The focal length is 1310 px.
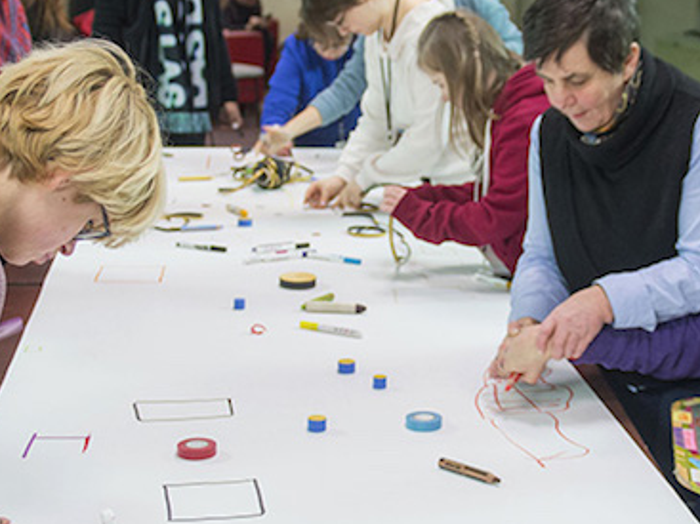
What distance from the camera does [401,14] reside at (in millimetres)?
3636

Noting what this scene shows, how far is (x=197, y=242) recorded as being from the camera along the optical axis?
333 cm

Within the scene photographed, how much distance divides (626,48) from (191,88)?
3.13 meters

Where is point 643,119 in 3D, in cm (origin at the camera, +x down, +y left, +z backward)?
(-25, -52, -229)

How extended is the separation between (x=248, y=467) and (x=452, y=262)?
132 cm

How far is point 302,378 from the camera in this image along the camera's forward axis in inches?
91.5

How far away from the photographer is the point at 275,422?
2.12 m

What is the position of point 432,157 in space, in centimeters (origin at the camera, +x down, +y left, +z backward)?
(-29, -23, -359)

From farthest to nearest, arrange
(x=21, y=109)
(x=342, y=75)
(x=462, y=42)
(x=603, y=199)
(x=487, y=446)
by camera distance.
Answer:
(x=342, y=75) → (x=462, y=42) → (x=603, y=199) → (x=487, y=446) → (x=21, y=109)

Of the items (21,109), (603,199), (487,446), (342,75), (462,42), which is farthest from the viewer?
(342,75)

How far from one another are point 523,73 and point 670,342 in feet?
2.85

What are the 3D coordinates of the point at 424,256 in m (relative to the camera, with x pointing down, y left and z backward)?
(-0.01, -0.18, -3.21)

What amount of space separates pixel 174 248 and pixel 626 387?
1.32 m

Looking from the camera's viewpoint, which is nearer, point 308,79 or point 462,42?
point 462,42

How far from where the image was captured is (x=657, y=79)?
2.27 meters

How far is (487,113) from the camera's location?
3.00 meters

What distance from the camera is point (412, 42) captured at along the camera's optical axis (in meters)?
3.56

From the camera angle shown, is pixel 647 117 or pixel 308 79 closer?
pixel 647 117

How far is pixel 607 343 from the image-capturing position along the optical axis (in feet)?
7.25

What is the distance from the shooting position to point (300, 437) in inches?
80.8

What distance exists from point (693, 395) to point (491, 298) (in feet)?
1.96

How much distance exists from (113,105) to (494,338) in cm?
124
